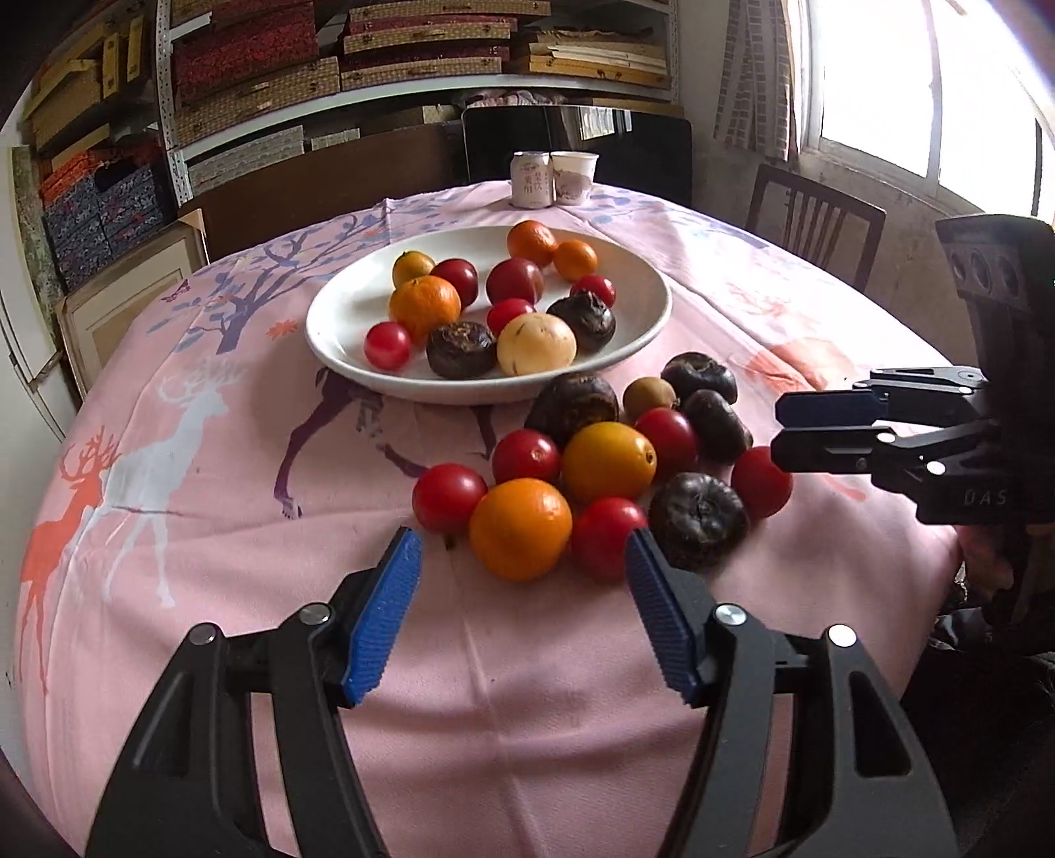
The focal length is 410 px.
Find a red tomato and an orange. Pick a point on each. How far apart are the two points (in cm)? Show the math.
Red tomato: at (602, 528), depth ≈ 13.6 cm
Orange: at (521, 523), depth ≈ 13.4 cm
Difference across the image ≈ 2.8 cm
Depth difference = 13.6 - 13.4 = 0.2 cm
Straight-line distance = √(difference across the image² + depth difference²) = √(2.8² + 0.2²) = 2.8 cm
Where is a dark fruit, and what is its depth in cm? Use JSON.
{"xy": [697, 519], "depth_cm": 14.0}
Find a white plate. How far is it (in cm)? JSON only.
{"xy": [349, 305], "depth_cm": 28.7}
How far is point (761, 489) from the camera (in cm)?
15.1
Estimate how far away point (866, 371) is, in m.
0.24
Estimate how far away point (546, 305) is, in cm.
29.8
